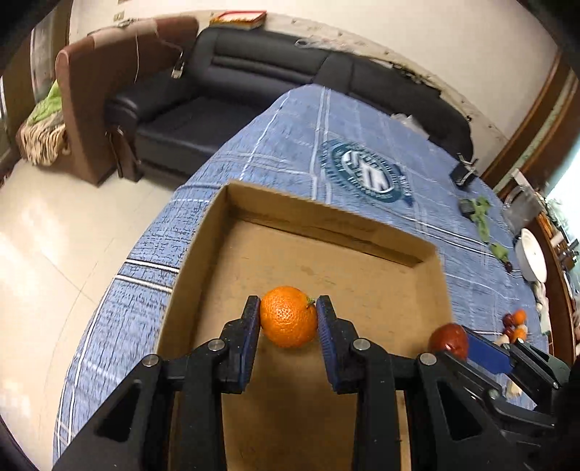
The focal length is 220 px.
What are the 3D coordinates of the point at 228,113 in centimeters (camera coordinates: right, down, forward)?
(-30.1, -65.1, 95.1)

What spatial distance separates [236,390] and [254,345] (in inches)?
1.09

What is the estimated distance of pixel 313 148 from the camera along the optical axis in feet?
0.91

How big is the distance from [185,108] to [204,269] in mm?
1160

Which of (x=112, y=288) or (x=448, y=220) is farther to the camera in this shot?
(x=448, y=220)

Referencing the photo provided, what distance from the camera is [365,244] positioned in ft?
0.62

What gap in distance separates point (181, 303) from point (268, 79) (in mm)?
1225

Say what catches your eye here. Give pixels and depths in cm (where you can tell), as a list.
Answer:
- open cardboard box (326,221): 17.4 cm
- date (448,340): 10.1 cm
- white bowl (533,259)
- orange tangerine (289,316): 10.5 cm
- black sofa (254,80): 93.8 cm

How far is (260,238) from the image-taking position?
177mm

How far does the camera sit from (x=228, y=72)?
0.93m

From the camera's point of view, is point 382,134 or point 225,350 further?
point 382,134

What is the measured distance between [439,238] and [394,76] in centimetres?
113.4

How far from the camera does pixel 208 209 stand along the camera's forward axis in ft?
0.44

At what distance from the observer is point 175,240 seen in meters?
0.15

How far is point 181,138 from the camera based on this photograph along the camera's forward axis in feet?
2.54

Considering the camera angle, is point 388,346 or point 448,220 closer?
point 388,346

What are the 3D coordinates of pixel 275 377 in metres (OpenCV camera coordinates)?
(-0.008, 0.085, 0.123)

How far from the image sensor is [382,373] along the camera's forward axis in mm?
60
